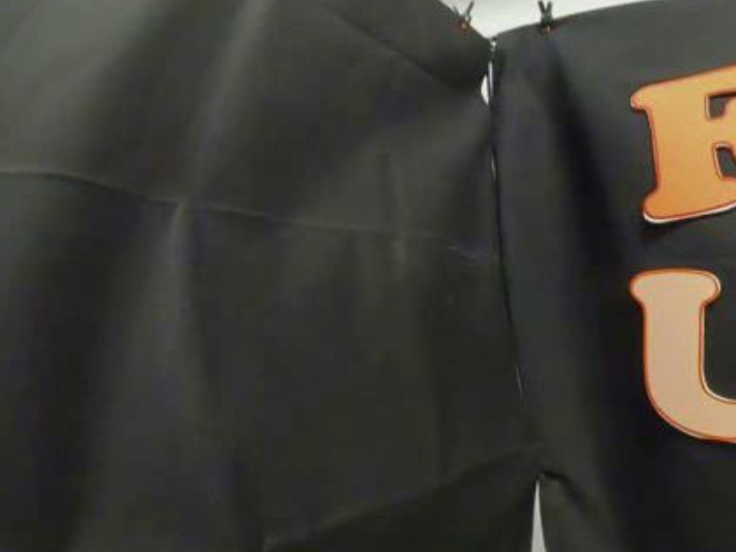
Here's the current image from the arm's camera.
pixel (380, 60) observed depth: 0.90 meters
Euclidean pixel (524, 377)–pixel (476, 419): 0.16 meters
camera depth of pixel (712, 326): 0.72 meters
lens-to-pixel (476, 419) distance: 0.86 meters
less depth (pixel (524, 377) vs pixel (274, 503)): pixel (274, 503)
